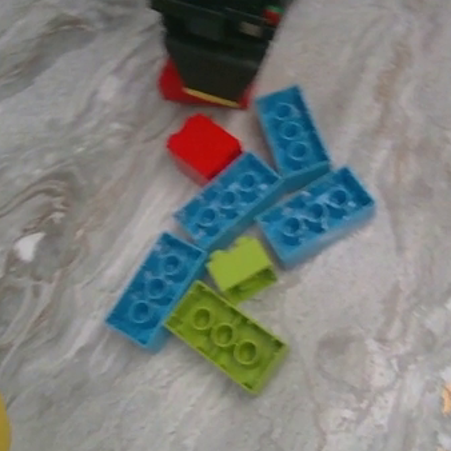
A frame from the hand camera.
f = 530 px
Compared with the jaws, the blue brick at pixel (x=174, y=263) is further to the left in the image.
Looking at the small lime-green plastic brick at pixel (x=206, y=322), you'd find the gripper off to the right in this shot.
